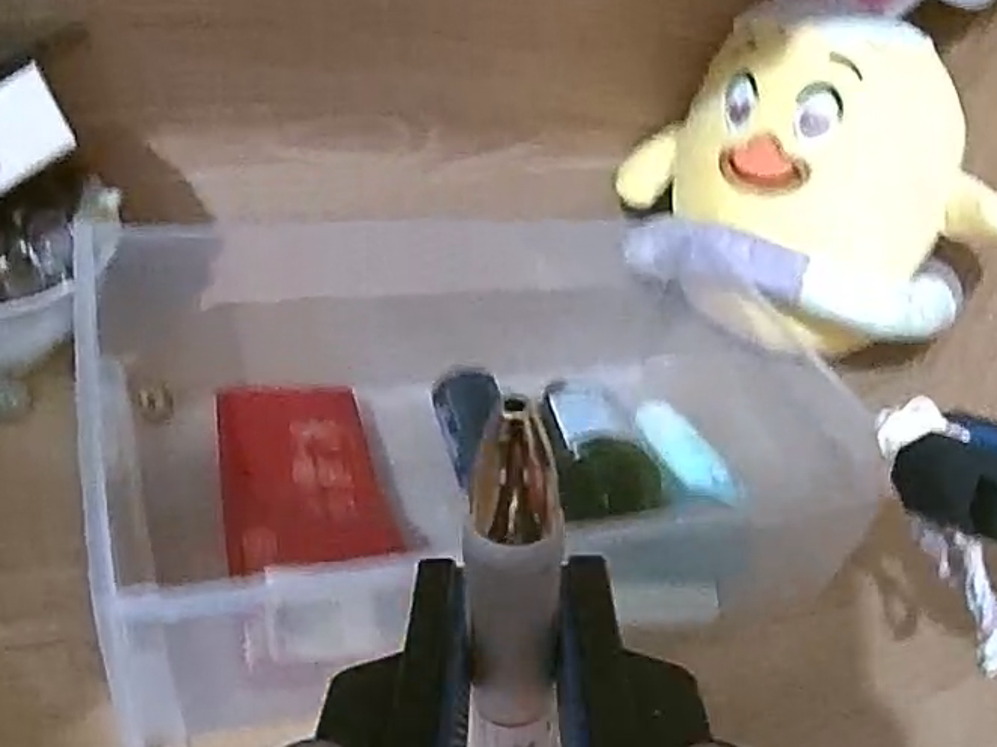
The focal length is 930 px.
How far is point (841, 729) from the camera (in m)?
0.29
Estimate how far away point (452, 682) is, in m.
0.09
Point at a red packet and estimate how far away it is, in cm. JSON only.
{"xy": [303, 493], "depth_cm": 30.5}
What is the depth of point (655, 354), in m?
0.43
